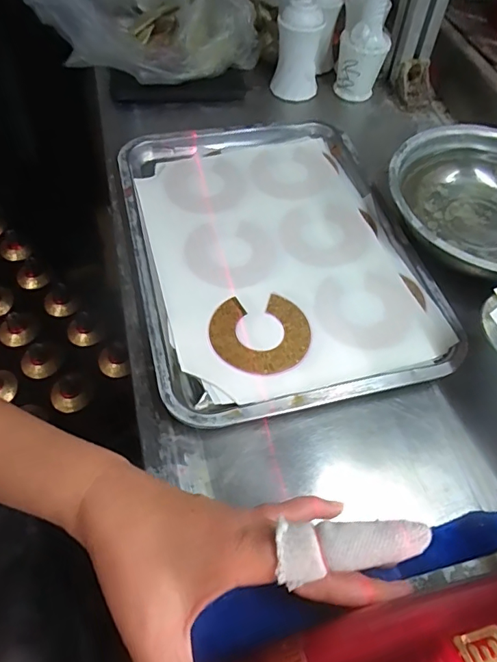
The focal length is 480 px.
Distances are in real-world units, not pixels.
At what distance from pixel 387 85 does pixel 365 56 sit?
7.8 cm

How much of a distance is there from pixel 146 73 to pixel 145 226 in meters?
0.243

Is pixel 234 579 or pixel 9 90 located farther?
pixel 9 90

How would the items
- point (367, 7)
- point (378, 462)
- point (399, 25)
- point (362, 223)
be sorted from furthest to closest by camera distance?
point (399, 25) → point (367, 7) → point (362, 223) → point (378, 462)

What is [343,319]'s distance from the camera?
0.419 m

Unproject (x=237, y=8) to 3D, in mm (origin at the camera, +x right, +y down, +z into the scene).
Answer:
(-12, -378, 562)

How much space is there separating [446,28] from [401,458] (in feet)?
1.967

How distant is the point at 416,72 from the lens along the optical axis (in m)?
0.621

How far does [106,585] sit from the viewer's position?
226 mm

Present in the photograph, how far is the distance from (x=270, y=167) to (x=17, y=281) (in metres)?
0.685

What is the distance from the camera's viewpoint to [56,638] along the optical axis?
1.017 feet

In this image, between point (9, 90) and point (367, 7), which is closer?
point (367, 7)

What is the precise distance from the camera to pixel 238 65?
0.621 m

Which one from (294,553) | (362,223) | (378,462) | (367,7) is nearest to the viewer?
(294,553)

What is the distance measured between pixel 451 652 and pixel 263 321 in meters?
0.272

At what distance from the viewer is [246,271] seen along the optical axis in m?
0.443

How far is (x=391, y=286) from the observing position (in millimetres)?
441

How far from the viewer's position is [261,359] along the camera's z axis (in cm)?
39.4

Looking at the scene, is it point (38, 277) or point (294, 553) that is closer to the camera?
point (294, 553)

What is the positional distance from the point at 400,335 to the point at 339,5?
46.1 cm

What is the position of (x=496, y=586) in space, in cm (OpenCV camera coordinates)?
(11.3, 11.7, 21.9)

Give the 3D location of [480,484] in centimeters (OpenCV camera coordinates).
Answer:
(17.4, 11.5, 35.9)

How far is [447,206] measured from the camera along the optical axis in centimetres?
50.2
